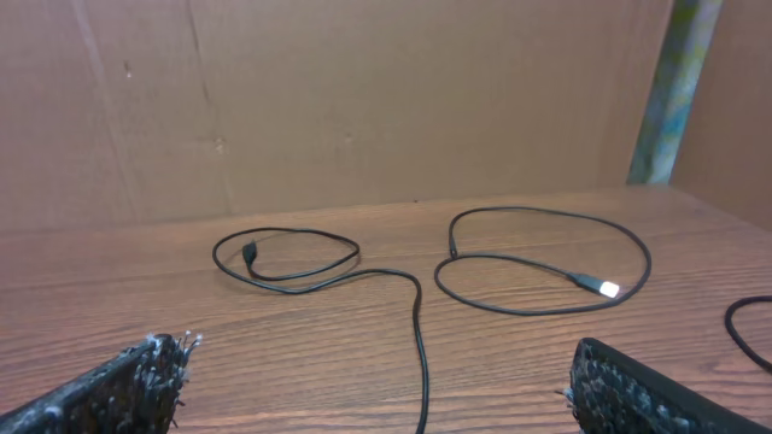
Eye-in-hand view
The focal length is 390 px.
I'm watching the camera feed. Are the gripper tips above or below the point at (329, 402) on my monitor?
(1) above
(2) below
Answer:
1
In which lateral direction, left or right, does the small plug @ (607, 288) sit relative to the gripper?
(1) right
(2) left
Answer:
1
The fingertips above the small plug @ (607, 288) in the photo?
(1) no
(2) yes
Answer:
1
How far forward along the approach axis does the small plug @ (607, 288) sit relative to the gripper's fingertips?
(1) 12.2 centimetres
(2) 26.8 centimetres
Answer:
2
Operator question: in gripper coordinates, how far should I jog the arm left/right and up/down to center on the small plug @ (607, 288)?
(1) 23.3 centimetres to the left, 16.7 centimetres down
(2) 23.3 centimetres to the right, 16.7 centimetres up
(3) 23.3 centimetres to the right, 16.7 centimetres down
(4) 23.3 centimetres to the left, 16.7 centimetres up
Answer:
3
